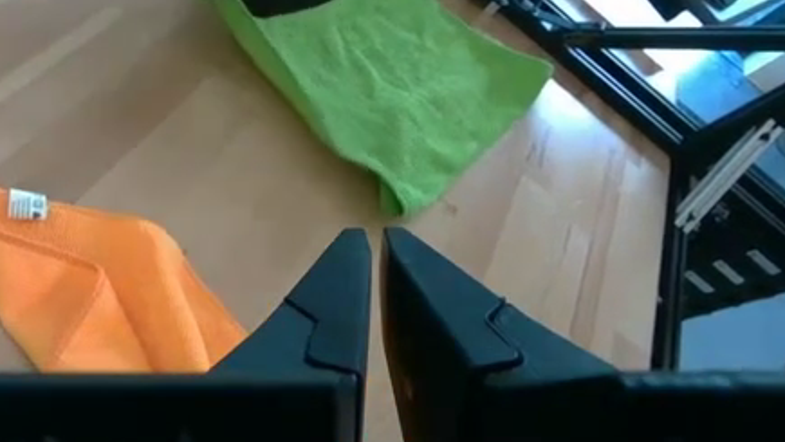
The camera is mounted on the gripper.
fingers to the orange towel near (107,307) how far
About 257 mm straight-line.
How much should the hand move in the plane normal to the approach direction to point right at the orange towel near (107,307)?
Move 127 mm to the left and 132 mm down.
